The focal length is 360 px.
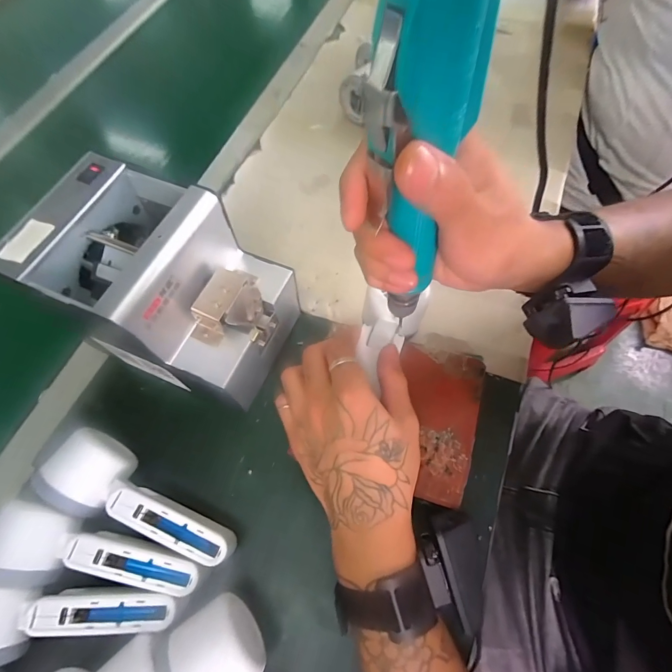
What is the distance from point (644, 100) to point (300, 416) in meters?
0.60

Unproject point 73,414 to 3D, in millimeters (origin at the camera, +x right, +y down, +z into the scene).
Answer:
(-246, 76, 332)

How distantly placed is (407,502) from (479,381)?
13.3 centimetres

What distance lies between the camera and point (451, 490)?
278mm

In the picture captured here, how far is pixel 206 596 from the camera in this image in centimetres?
25.8

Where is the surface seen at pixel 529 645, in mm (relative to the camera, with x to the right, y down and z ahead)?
(205, 332, 367)

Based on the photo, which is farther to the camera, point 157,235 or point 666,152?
point 666,152

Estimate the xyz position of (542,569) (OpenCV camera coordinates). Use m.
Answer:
(0.219, 0.250, 0.372)

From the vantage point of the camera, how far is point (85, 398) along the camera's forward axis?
0.34 m

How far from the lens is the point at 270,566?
285mm

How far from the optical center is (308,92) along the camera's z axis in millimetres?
562

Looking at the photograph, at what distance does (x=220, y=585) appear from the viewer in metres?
0.27

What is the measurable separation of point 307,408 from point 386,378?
0.213ft

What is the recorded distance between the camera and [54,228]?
263 millimetres

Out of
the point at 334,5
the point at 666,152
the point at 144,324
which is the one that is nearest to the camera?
the point at 144,324

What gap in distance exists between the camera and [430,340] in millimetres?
375

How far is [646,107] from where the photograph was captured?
1.626 feet

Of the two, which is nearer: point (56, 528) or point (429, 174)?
point (429, 174)

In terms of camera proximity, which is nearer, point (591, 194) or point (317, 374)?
point (317, 374)

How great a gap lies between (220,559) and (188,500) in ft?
0.24

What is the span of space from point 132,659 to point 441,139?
0.38 meters

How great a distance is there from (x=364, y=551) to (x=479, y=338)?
242 mm

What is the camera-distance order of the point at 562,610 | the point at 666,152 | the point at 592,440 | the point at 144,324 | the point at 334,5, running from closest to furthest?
the point at 144,324
the point at 562,610
the point at 592,440
the point at 666,152
the point at 334,5
